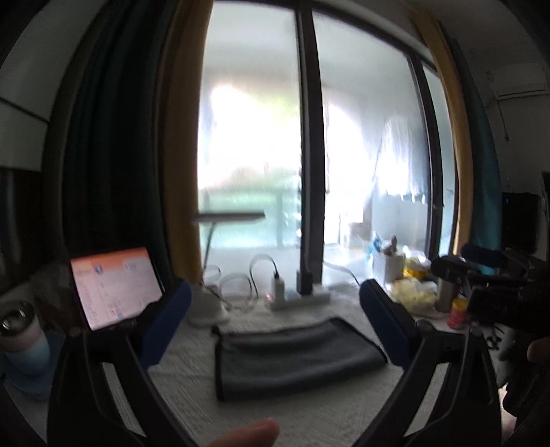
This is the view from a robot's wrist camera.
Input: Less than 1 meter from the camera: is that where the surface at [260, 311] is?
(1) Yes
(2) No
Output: 1
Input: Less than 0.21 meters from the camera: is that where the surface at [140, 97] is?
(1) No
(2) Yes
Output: 1
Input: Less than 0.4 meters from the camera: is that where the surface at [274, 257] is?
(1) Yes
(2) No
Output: 2
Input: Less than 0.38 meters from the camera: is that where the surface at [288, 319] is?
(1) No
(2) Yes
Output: 1
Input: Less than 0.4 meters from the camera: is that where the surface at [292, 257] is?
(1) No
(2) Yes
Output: 1
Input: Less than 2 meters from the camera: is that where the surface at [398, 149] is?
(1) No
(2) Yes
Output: 2
